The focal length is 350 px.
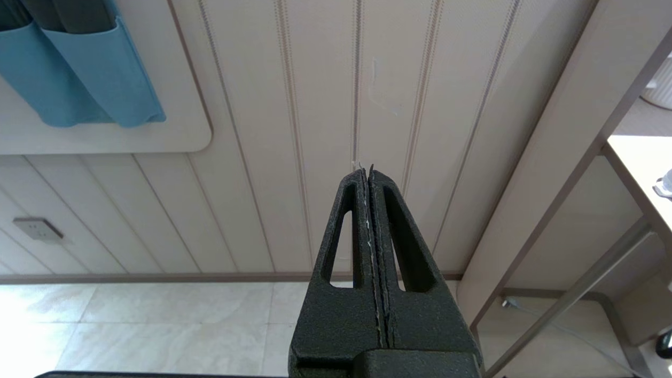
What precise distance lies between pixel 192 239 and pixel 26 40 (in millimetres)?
593

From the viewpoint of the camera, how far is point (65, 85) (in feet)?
1.978

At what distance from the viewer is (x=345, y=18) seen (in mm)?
563

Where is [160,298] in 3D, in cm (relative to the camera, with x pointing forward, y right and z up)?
(111.6, -56.1, -35.1)

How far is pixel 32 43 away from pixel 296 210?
0.586 m

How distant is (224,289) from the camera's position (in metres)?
1.126

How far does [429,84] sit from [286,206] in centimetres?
45.6

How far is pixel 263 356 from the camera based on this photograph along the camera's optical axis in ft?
3.236

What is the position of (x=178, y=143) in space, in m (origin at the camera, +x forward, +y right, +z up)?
(0.730, -0.327, 0.094)

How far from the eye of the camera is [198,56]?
61.0 centimetres

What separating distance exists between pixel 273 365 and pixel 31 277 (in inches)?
35.06

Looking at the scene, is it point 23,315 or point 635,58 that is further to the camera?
point 23,315

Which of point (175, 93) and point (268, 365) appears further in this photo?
point (268, 365)

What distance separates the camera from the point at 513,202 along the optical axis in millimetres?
761

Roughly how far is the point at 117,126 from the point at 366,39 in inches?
20.09

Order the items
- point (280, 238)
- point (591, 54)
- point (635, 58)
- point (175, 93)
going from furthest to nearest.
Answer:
point (280, 238) > point (175, 93) > point (591, 54) > point (635, 58)

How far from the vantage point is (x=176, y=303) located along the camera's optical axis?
1099mm

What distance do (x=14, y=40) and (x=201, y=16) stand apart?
0.279 metres

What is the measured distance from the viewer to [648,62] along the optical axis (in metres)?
0.412

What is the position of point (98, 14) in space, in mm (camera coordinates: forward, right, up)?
(517, -348, 256)

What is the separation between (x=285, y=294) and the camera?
1.114 meters

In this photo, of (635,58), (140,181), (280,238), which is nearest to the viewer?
(635,58)
